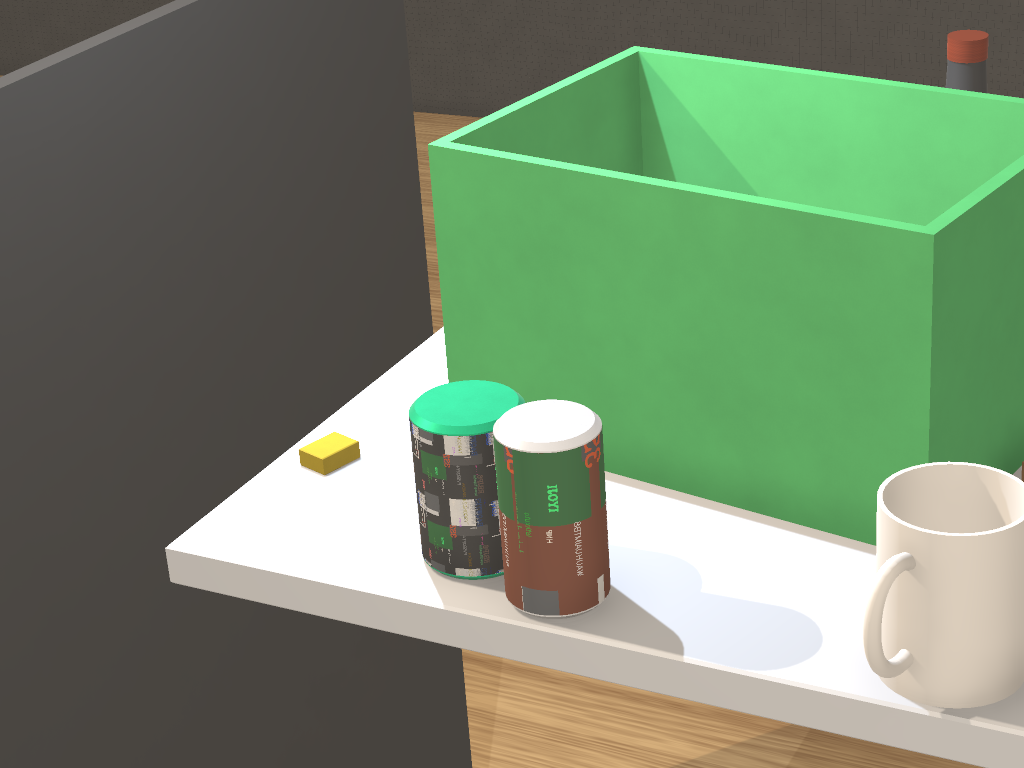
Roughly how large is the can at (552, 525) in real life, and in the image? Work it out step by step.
Physical span ~ 13.4 cm
Edges: (546, 400), (557, 618)
Span in pixels = sqrt((557 - 546)**2 + (618 - 400)**2) = 218 px
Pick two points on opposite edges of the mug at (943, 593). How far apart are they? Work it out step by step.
Physical span ~ 13.9 cm
Edges: (943, 462), (943, 707)
Span in pixels = 707 - 462 = 245 px
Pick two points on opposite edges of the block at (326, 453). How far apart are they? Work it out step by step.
Physical span ~ 4.1 cm
Edges: (304, 465), (355, 440)
Span in pixels = sqrt((355 - 304)**2 + (465 - 440)**2) = 57 px
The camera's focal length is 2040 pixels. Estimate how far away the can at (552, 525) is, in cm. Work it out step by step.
Distance = focal length * physical span / span in pixels = 2040 * 13.4 / 218 = 125.4 cm
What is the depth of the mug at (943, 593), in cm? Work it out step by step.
Distance = focal length * physical span / span in pixels = 2040 * 13.9 / 245 = 115.7 cm
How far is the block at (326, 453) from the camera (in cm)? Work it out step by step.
Distance = focal length * physical span / span in pixels = 2040 * 4.1 / 57 = 146.7 cm
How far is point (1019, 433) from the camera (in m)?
1.378
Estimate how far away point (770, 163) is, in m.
1.547
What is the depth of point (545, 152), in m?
1.507
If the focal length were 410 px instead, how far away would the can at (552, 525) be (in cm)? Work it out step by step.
Distance = focal length * physical span / span in pixels = 410 * 13.4 / 218 = 25.2 cm
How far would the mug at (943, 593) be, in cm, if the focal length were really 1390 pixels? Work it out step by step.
Distance = focal length * physical span / span in pixels = 1390 * 13.9 / 245 = 78.9 cm
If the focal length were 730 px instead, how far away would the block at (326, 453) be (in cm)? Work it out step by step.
Distance = focal length * physical span / span in pixels = 730 * 4.1 / 57 = 52.5 cm
